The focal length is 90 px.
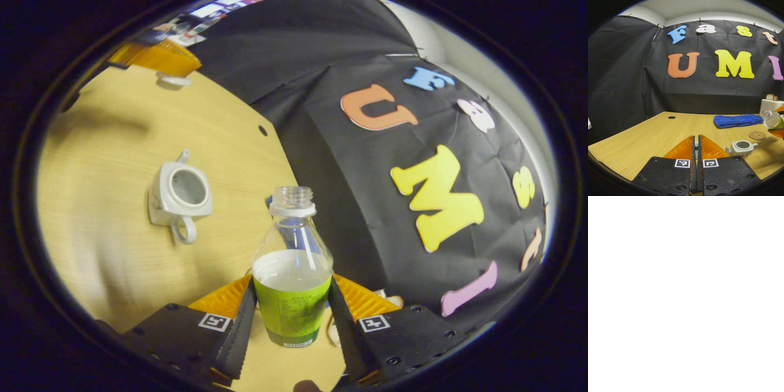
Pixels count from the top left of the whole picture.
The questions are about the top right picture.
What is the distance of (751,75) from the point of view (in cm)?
54.7

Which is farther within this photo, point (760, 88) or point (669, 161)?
point (760, 88)

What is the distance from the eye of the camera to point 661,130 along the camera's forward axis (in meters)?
0.371

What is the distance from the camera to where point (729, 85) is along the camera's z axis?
61.5 cm

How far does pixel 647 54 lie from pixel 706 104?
864 millimetres

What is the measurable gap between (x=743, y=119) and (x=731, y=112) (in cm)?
22.2

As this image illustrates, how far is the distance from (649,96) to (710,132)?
2.304 feet

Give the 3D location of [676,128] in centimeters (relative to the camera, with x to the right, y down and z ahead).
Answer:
(-4.9, 17.2, 40.3)

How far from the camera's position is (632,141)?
23.9 cm

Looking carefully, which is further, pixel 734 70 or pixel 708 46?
pixel 708 46

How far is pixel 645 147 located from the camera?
0.220 meters

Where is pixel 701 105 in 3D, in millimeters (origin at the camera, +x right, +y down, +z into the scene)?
(123, 66, 685)

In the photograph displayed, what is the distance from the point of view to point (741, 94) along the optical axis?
0.584 meters

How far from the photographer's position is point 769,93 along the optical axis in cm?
49.3

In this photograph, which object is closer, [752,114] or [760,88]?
[752,114]

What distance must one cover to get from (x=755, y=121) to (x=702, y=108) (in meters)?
0.424

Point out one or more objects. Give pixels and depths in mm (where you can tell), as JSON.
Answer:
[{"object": "folded blue towel", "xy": [736, 120], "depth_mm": 389}, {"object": "wooden table", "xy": [652, 136], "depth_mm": 308}, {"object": "round coaster", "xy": [757, 135], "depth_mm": 242}, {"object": "white teapot", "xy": [741, 147]}, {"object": "water bottle", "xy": [772, 119]}, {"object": "white toaster", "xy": [770, 104]}]

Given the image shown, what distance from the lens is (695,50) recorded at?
2.338 feet
